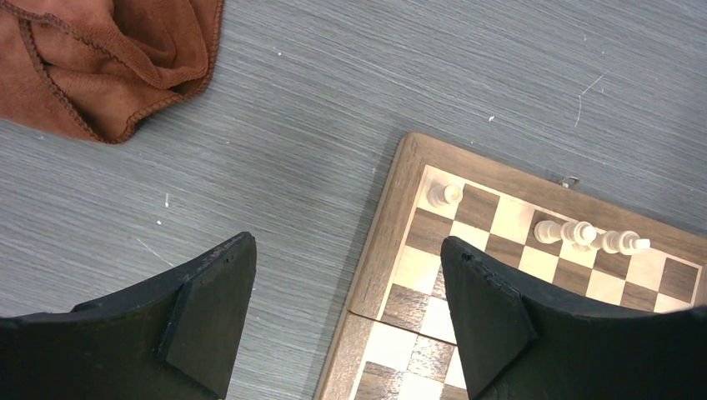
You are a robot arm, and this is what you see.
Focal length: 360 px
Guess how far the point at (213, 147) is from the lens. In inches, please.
approximately 11.0 inches
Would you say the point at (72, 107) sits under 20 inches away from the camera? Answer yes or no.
yes
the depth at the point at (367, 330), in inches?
approximately 10.2 inches
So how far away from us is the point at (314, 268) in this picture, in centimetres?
approximately 28.4 centimetres
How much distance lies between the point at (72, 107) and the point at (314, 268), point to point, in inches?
approximately 8.0 inches
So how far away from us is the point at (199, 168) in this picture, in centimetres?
approximately 27.8 centimetres
